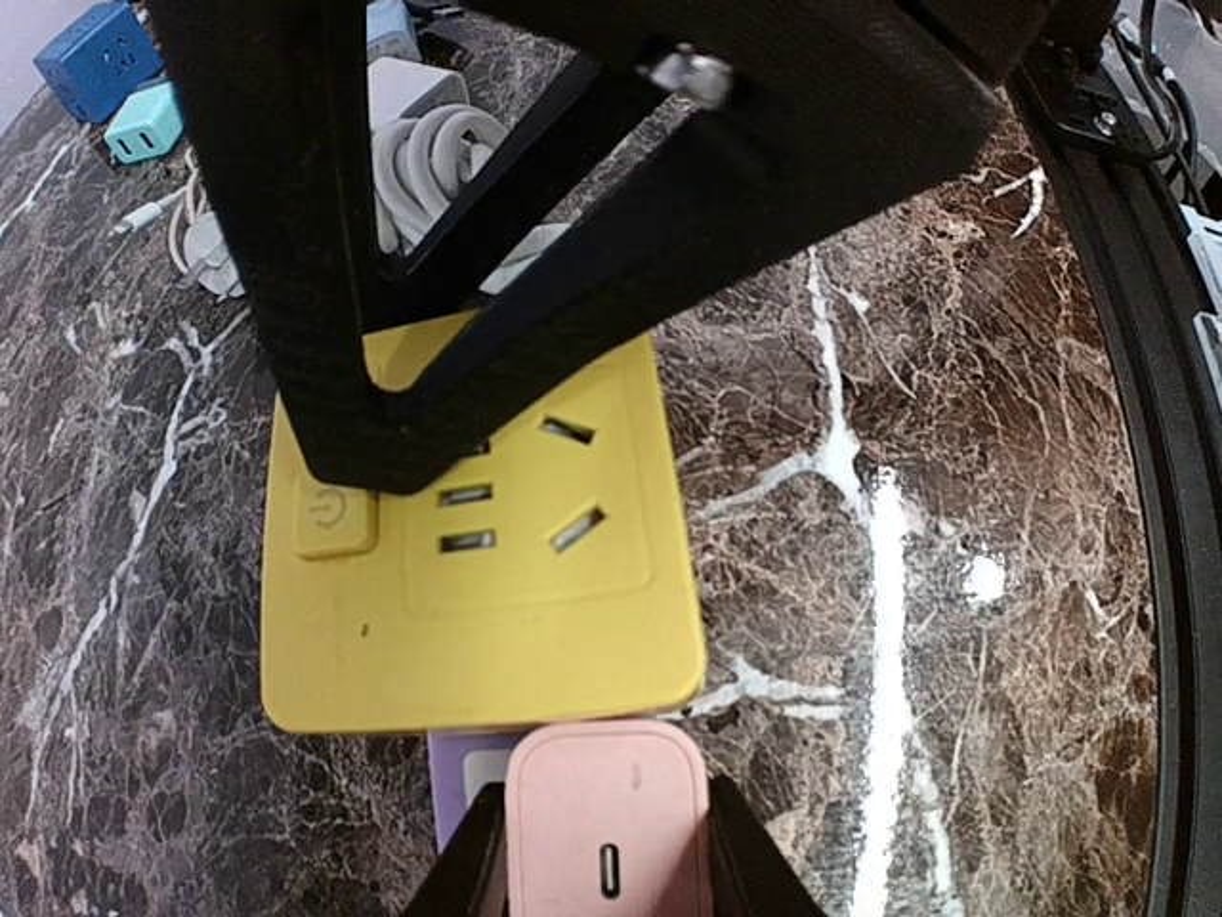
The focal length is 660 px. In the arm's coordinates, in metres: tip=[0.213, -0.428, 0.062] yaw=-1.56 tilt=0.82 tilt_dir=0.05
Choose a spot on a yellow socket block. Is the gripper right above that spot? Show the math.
Yellow socket block: at (520, 593)
Going straight down, the gripper lands at: (610, 808)
Gap right in the picture ≈ -0.009 m
Gap up in the picture ≈ 0.029 m
Picture right, in the arm's axes = (cos(yaw), sin(yaw)) = (cos(-1.56), sin(-1.56)) = (0.011, -1.000)
Picture up, in the arm's axes = (-sin(yaw), cos(yaw)) = (1.000, 0.011)
Move = gap right × picture right + gap up × picture up = -0.009 × (0.011, -1.000) + 0.029 × (1.000, 0.011) = (0.029, 0.009) m
Target = tip + move = (0.213, -0.428) + (0.029, 0.009) = (0.242, -0.419) m
Distance to move = √(0.029² + 0.009²) = 0.030 m
Lined up (within 0.02 m)? 0.030 ≥ 0.02, so no
